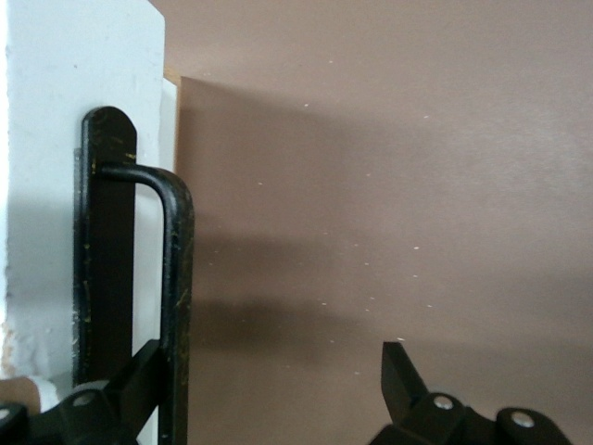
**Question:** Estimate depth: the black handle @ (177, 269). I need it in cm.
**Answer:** Depth: 12.9 centimetres.

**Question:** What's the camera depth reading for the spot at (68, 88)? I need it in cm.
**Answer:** I'd estimate 12.8 centimetres.

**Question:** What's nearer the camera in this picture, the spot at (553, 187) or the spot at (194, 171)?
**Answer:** The spot at (553, 187) is nearer the lens.

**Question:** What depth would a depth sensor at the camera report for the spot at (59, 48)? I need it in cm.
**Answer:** It's 12.5 centimetres away.

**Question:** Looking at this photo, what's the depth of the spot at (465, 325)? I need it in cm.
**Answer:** Roughly 26.3 centimetres.

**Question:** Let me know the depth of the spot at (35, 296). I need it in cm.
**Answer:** The spot at (35, 296) sits about 12.1 centimetres away.

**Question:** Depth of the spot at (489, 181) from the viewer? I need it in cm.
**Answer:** I'd say 25.4 centimetres.

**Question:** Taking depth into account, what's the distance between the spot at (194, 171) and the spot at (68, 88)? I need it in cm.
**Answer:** Roughly 16.5 centimetres.

